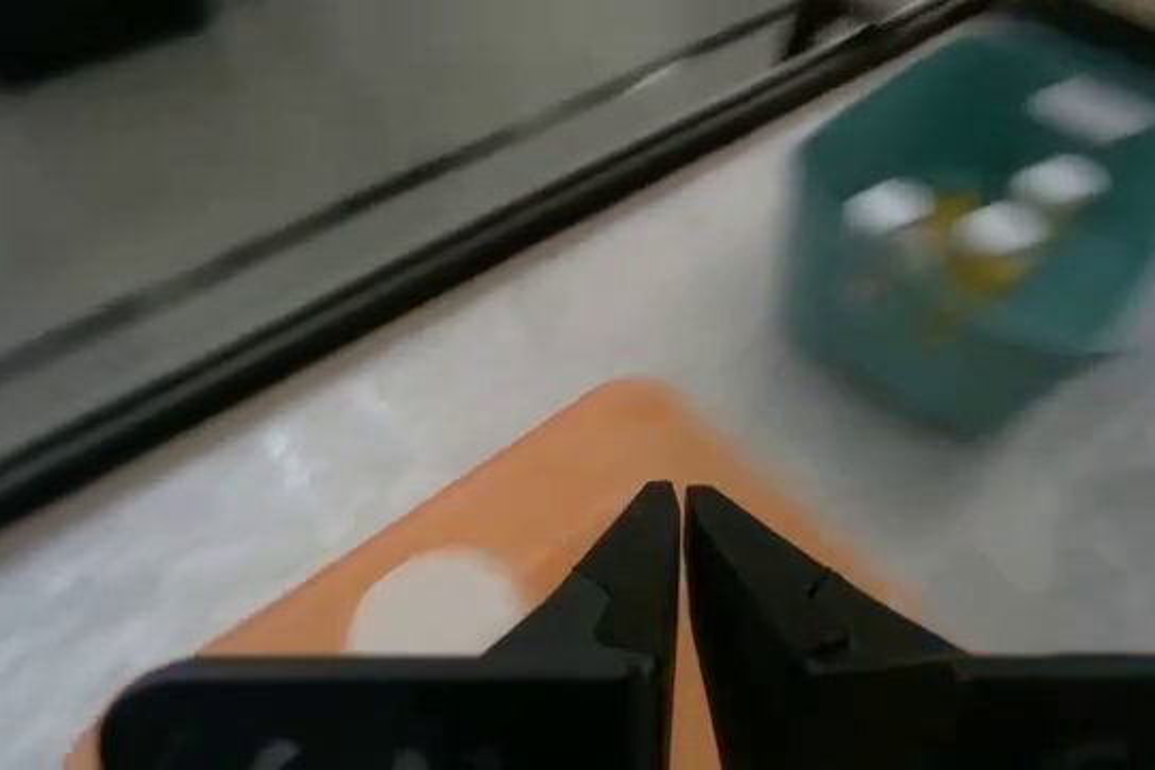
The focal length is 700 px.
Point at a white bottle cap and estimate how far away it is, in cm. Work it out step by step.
Pixel: (1064, 182)
Opposite edges: (1048, 158), (1069, 208)
Size in pixels = sqrt((1069 - 1048)^2 + (208 - 158)^2) = 54 px
Actual size ≈ 2.4 cm
Distance = focal length * actual size / size in pixels = 700 * 2.4 / 54 = 31.1 cm
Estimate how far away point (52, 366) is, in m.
1.305
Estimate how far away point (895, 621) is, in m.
0.064
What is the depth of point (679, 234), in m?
0.370
